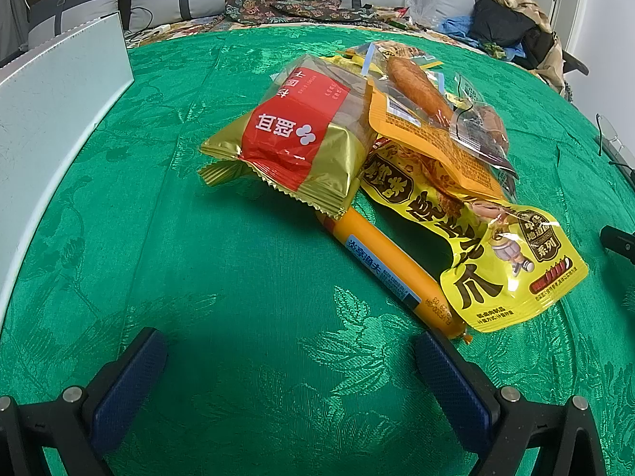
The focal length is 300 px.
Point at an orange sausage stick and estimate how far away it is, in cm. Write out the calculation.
Pixel: (398, 271)
Opposite edges: (385, 285), (411, 258)
Size in the image = √((411 - 385)² + (285 - 258)²) = 37 px
True size ≈ 1.6 cm
Distance from the camera = focal length · true size / size in the image = 300 · 1.6 / 37 = 13.0 cm
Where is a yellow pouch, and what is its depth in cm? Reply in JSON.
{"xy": [515, 263], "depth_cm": 10.4}
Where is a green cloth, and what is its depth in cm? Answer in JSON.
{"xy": [289, 416], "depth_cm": 9.7}
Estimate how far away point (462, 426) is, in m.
0.065
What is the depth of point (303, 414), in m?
0.097
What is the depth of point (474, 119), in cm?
15.6
